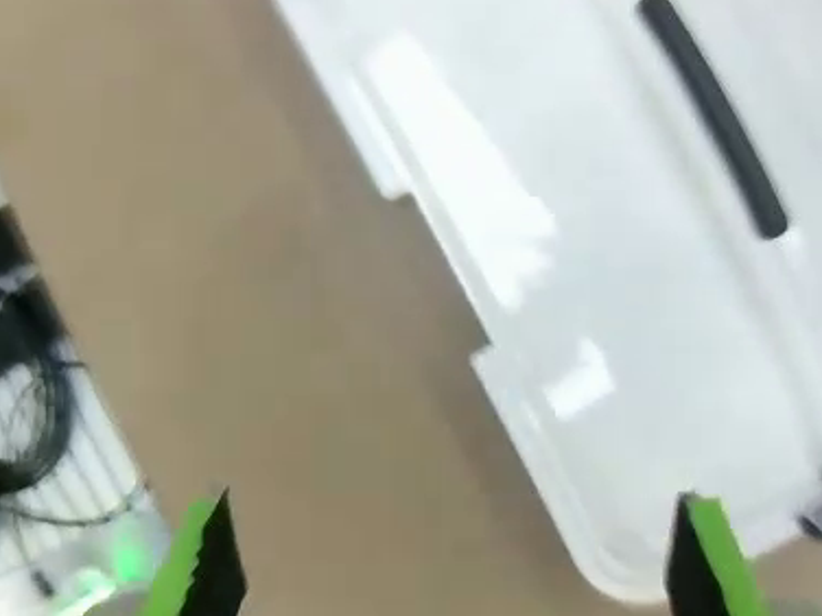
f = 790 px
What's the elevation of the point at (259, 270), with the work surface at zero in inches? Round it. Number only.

0

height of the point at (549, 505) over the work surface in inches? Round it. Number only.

1

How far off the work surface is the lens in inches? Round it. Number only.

18

